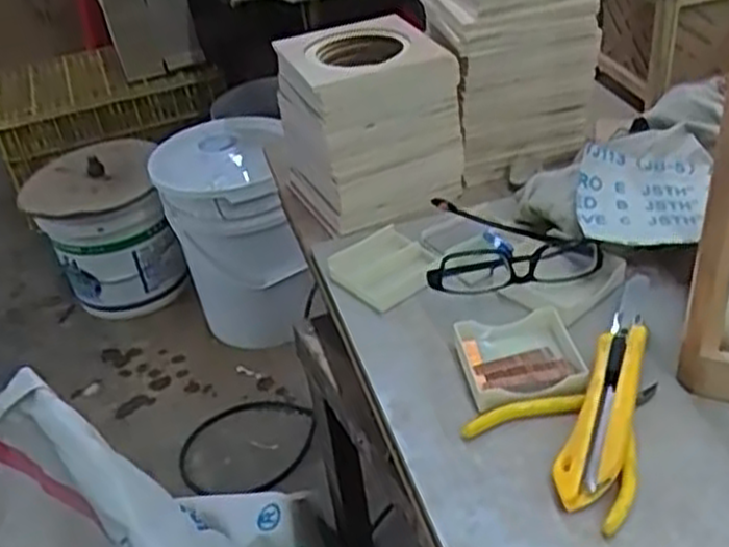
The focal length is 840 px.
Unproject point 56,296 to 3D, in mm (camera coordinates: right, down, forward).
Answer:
(-704, 52, 1934)

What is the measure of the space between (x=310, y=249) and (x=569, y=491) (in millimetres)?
321

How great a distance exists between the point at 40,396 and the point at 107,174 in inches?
40.57

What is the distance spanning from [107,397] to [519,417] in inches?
49.21

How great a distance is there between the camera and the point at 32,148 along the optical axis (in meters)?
2.198

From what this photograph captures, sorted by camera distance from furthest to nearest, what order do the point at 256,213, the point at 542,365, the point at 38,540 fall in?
the point at 256,213 → the point at 38,540 → the point at 542,365

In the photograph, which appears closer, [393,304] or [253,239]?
[393,304]

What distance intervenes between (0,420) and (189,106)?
157.2cm

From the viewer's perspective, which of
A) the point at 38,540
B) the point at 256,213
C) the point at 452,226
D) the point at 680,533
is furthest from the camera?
the point at 256,213

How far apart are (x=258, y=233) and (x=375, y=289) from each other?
924 millimetres

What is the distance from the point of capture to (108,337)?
189.0 cm

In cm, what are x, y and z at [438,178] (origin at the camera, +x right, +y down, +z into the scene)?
(6.8, -8.7, 76.0)

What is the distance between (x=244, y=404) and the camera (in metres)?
1.583

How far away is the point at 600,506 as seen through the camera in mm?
470

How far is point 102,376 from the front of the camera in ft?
5.679

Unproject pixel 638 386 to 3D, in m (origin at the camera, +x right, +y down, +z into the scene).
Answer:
(0.174, 0.071, 0.526)

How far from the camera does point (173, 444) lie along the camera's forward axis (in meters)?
1.519

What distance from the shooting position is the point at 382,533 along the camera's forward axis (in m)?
1.283

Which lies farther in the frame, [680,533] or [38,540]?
[38,540]

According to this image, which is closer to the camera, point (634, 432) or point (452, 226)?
point (634, 432)

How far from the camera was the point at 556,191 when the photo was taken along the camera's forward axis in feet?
2.237

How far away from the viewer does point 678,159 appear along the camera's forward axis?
688 millimetres

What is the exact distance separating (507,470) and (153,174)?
1307 millimetres
